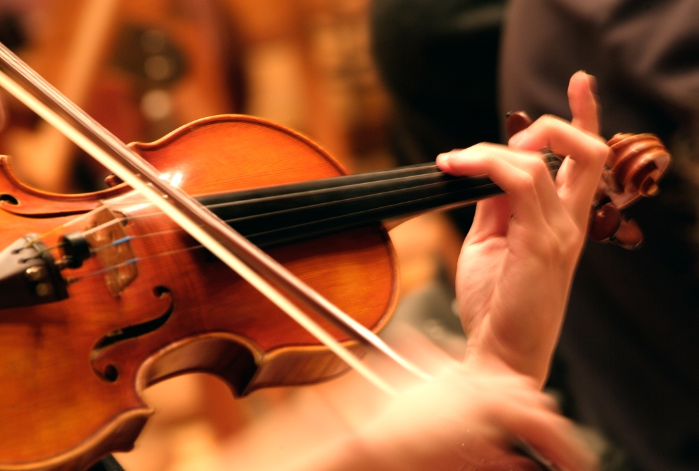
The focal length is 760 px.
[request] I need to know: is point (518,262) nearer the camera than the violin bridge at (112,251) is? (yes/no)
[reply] no
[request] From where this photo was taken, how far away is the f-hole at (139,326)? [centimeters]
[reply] 40.4 centimeters
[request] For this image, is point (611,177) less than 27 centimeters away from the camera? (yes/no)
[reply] no
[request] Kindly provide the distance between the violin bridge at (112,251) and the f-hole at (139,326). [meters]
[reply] 0.042 meters
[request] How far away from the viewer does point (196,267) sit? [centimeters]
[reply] 42.9 centimeters
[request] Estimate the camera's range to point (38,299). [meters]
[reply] 0.373 meters
